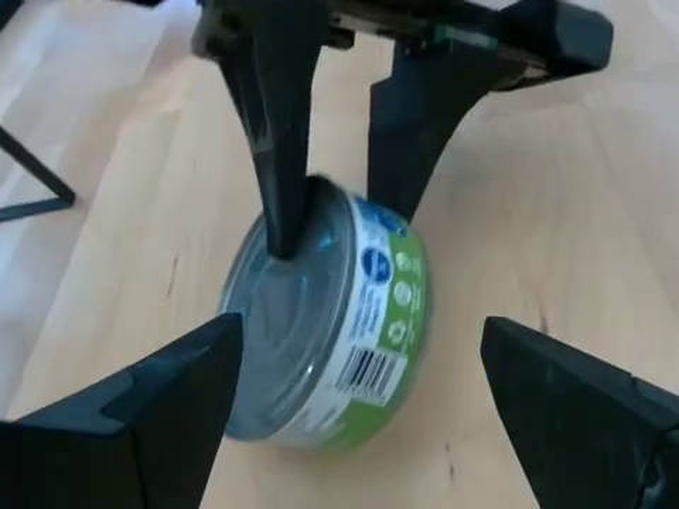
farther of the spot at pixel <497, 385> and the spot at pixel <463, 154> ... the spot at pixel <463, 154>
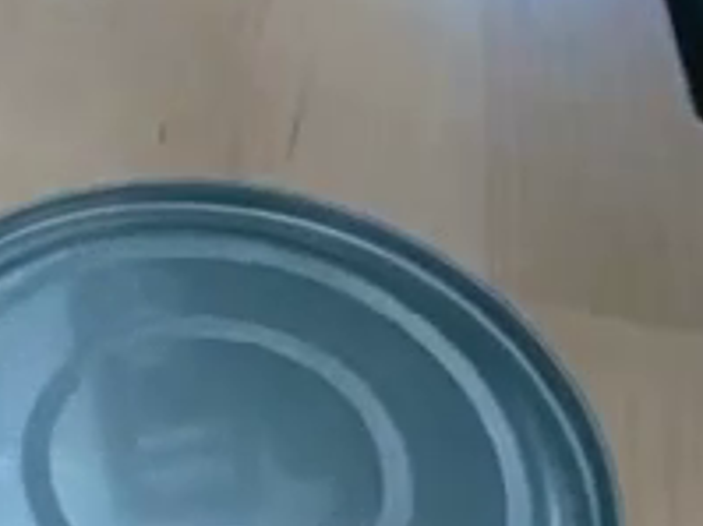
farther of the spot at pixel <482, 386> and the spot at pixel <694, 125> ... the spot at pixel <694, 125>
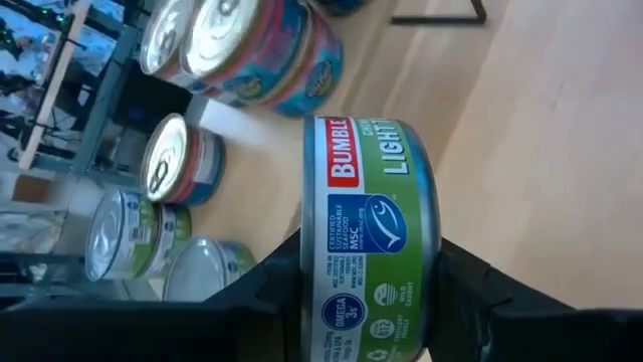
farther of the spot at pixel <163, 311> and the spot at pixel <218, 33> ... the spot at pixel <218, 33>
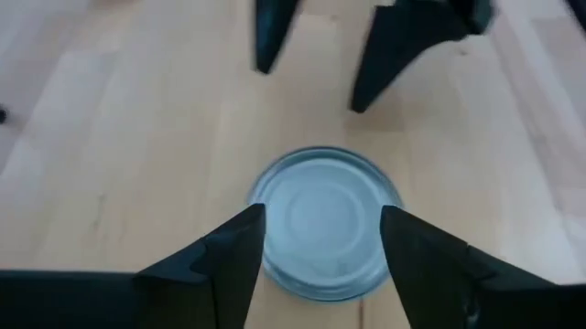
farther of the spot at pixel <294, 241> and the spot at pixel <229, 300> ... the spot at pixel <294, 241>
